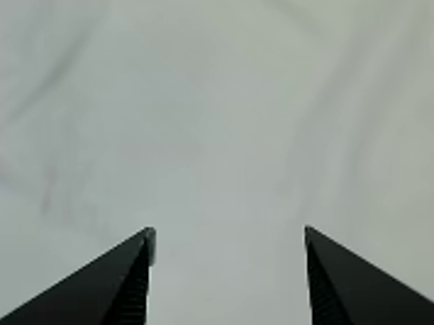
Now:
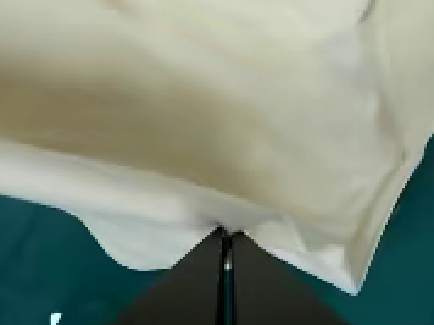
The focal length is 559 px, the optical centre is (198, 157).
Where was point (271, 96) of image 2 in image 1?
out of view
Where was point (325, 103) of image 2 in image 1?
out of view
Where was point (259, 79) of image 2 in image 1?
out of view
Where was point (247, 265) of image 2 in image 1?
on the gripper
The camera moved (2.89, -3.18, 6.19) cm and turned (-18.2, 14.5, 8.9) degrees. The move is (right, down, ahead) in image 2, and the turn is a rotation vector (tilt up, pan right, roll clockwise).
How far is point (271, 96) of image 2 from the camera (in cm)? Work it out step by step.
In image 1: out of view, so can't triangulate
Depth by eye ≈ 28.4 cm
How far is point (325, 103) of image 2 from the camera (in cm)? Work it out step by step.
In image 1: out of view, so can't triangulate
Depth by eye ≈ 28.5 cm
